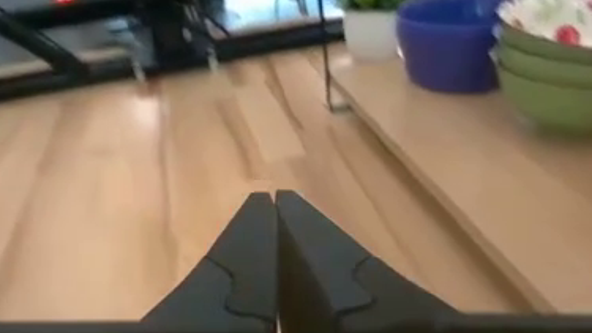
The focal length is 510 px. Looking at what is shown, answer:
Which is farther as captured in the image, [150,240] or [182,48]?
[182,48]

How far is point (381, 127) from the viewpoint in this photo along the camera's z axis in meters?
0.436

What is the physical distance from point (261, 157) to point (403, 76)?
16.3 centimetres

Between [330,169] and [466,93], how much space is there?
138 mm

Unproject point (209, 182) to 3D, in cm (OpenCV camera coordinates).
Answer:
(-7.9, 1.4, 46.0)

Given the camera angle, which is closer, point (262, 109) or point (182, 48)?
point (262, 109)

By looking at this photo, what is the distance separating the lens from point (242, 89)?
0.642 m

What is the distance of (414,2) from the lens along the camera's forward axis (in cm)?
50.7

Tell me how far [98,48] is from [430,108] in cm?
54.9

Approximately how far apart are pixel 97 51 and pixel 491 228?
654mm

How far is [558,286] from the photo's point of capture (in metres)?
0.277

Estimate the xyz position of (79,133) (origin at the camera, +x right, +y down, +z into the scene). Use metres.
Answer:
(-0.251, -0.038, 0.571)

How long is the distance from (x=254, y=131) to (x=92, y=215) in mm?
190

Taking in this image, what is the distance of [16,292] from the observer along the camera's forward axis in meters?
0.351

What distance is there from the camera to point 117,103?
0.637 metres

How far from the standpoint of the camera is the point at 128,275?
361 millimetres

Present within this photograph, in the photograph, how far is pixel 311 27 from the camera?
777 millimetres

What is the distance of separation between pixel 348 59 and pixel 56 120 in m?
0.389

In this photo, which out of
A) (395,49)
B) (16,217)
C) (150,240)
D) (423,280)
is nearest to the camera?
(423,280)

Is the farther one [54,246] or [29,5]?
[29,5]

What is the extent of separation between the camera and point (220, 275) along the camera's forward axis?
0.227 feet

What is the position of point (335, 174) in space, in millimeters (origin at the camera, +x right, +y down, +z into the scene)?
(32, 6, 458)

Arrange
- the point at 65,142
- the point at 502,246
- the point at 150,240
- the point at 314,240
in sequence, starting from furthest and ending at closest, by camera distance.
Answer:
the point at 65,142, the point at 150,240, the point at 502,246, the point at 314,240
